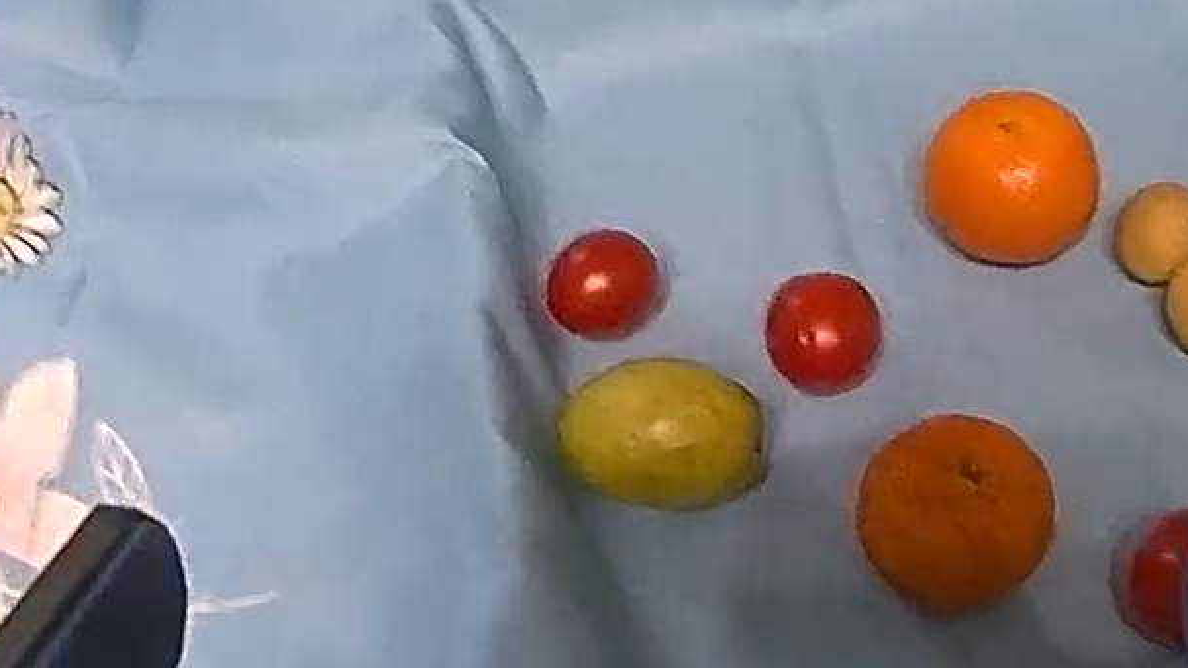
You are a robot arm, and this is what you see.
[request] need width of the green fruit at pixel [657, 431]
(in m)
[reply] ~0.045 m.
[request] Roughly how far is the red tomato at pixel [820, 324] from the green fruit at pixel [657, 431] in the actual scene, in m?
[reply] ~0.050 m.
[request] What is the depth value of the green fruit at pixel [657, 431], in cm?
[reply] ~25.3 cm.
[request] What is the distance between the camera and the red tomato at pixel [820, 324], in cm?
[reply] ~27.9 cm.
